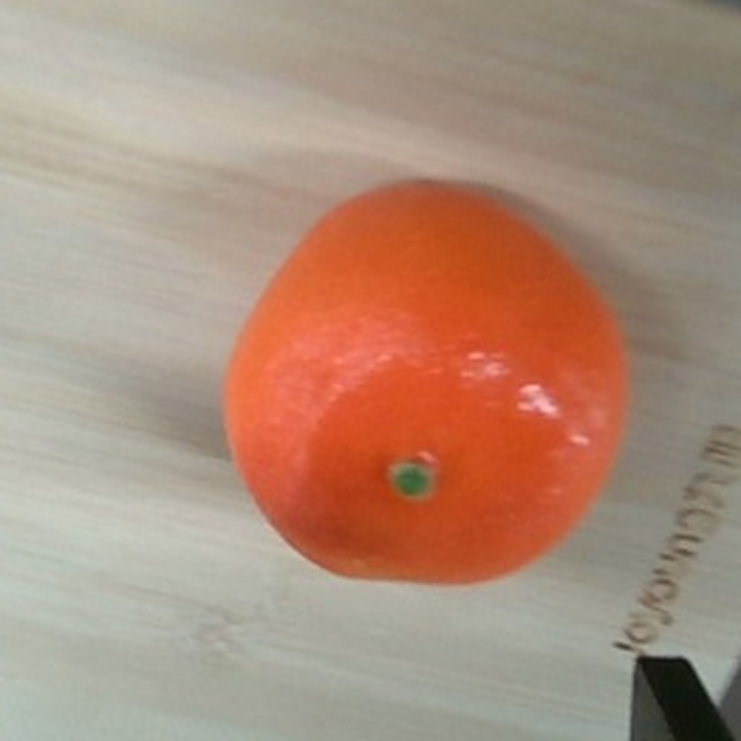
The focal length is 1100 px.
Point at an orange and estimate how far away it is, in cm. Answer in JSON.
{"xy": [431, 360], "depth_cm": 18.4}
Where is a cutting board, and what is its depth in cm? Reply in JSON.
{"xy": [41, 77], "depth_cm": 21.7}
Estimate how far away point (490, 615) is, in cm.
26.9
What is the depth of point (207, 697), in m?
0.282
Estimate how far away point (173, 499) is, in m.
0.257
